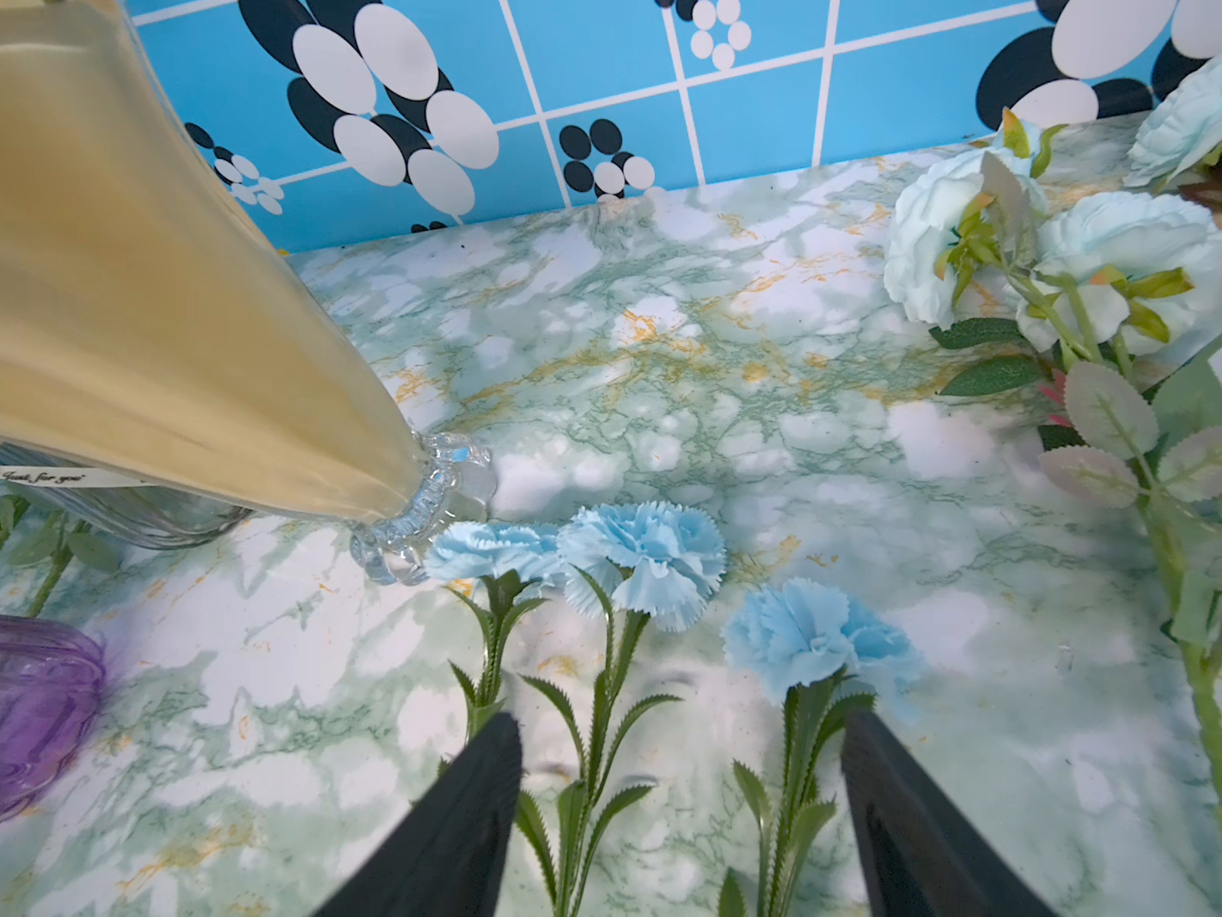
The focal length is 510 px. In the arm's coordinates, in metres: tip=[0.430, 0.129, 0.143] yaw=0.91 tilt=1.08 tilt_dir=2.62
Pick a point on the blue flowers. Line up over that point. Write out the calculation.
Blue flowers: at (644, 556)
Going straight down, the gripper lands at: (744, 782)
Gap right in the picture ≈ -0.030 m
Gap up in the picture ≈ 0.069 m
Picture right, in the arm's axes = (cos(yaw), sin(yaw)) = (cos(0.91), sin(0.91)) = (0.614, 0.790)
Picture up, in the arm's axes = (-sin(yaw), cos(yaw)) = (-0.790, 0.614)
Move = gap right × picture right + gap up × picture up = -0.030 × (0.614, 0.790) + 0.069 × (-0.790, 0.614) = (-0.073, 0.019) m
New position = tip + move = (0.430, 0.129) + (-0.073, 0.019) = (0.357, 0.148) m
Length of the move = √((-0.073)² + 0.019²) = 0.075 m
Lined up before moving (within 0.02 m)? 0.075 ≥ 0.02, so no
